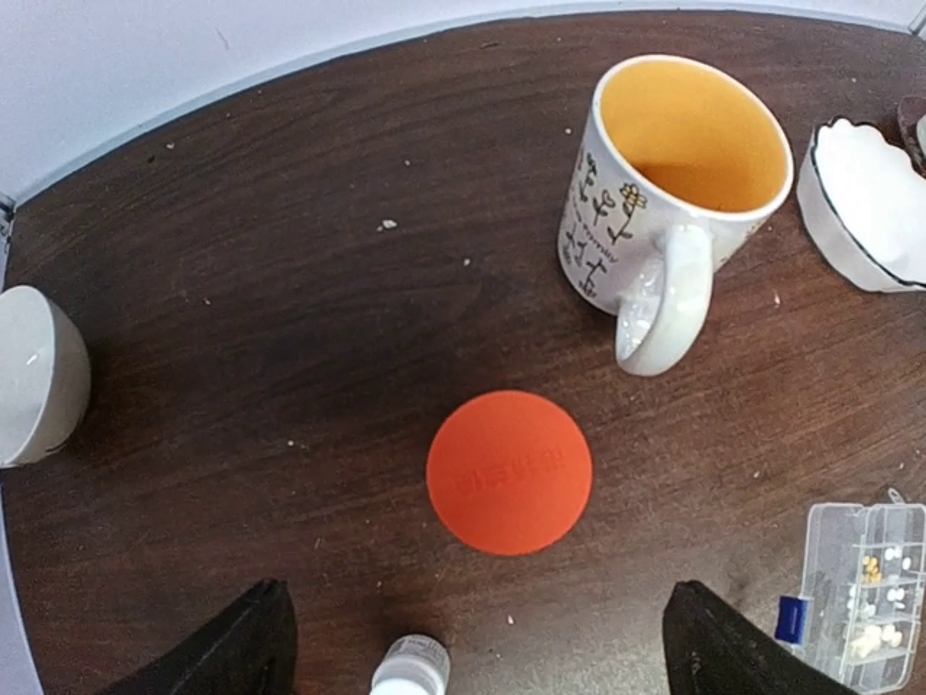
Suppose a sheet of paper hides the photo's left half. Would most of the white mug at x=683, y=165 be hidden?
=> no
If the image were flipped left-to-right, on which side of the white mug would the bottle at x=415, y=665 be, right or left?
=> right
